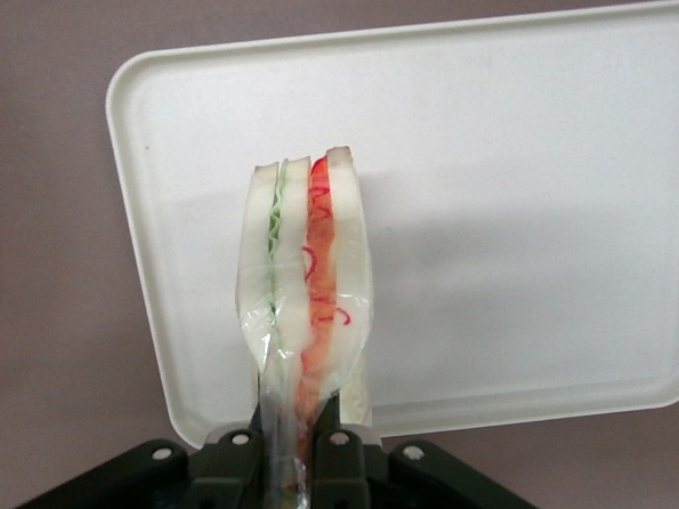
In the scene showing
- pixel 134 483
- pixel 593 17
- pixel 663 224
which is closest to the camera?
pixel 134 483

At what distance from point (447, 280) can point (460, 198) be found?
56mm

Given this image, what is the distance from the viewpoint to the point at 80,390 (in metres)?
0.310

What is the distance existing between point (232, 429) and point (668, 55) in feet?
1.076

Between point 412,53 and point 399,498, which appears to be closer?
point 399,498

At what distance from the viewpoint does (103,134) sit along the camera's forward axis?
0.275 meters

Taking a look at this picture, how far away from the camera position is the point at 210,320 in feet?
0.987

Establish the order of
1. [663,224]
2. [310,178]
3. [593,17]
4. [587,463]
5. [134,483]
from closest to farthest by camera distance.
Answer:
[134,483] → [310,178] → [593,17] → [663,224] → [587,463]

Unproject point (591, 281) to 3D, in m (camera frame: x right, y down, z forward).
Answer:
(0.175, 0.019, 0.306)

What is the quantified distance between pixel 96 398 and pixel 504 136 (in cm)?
33.3

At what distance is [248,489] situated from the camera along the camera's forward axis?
93mm

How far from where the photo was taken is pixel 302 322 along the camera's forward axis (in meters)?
0.147

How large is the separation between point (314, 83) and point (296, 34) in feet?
0.098

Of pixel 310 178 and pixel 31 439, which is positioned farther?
pixel 31 439

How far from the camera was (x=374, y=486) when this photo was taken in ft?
0.345

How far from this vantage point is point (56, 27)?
26.2cm

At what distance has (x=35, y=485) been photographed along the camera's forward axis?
1.065 feet

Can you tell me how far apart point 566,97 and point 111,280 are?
12.54 inches

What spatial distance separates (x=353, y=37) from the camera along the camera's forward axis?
0.262m

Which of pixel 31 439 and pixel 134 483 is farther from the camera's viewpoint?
pixel 31 439

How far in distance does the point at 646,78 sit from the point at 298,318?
0.909ft

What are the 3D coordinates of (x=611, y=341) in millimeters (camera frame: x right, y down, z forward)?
(195, 63, 316)

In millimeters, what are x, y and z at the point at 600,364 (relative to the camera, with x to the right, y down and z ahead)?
(190, 80, 319)
